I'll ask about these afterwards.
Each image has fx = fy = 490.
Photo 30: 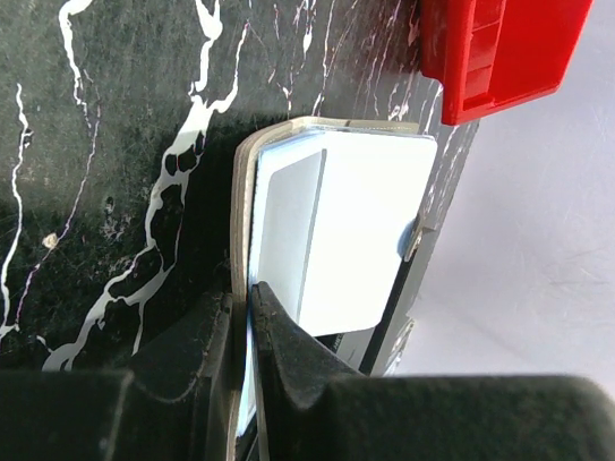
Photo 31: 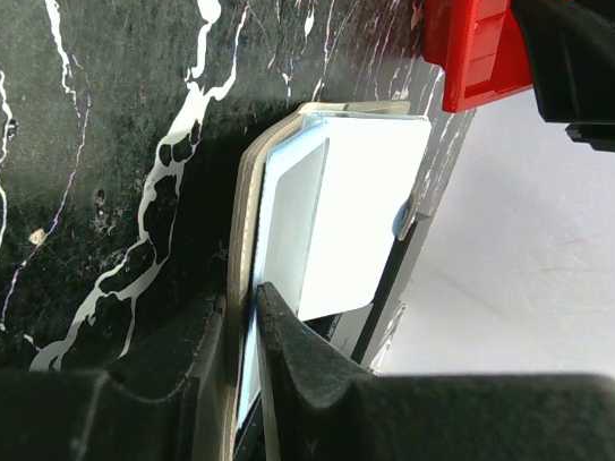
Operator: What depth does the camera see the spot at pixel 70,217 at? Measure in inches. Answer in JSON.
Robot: {"value_in": 3.8}
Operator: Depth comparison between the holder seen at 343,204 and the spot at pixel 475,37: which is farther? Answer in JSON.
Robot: {"value": "spot at pixel 475,37"}
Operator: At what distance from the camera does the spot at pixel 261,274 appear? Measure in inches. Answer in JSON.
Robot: {"value_in": 5.6}
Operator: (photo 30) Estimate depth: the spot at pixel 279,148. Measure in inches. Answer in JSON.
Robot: {"value_in": 5.7}
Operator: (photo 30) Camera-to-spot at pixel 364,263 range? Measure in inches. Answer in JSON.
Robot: {"value_in": 9.0}
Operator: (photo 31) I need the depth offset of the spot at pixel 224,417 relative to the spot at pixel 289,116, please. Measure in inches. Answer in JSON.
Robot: {"value_in": -1.4}
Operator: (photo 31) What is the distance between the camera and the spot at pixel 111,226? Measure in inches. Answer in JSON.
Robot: {"value_in": 4.2}
